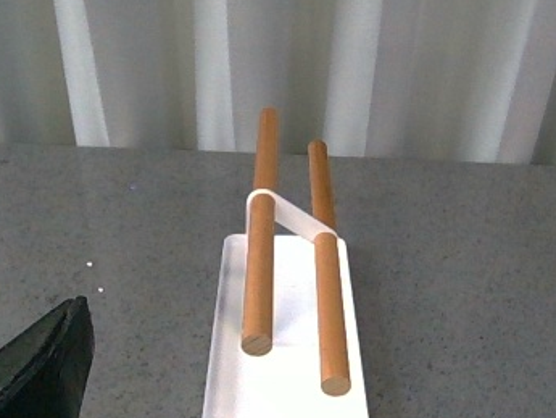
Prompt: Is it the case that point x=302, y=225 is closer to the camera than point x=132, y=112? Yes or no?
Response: Yes

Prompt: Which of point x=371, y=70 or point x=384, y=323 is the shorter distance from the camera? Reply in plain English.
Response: Point x=384, y=323 is nearer the lens.

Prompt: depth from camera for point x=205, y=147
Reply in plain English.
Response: The depth is 74.6 cm.

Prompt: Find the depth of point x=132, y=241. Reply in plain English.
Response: About 58.1 cm from the camera.

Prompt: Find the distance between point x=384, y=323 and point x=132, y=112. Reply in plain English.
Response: roughly 38.5 cm

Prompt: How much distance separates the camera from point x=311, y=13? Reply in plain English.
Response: Estimated at 66.4 cm.

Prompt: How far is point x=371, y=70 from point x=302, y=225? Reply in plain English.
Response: Best guess: 30.9 cm.

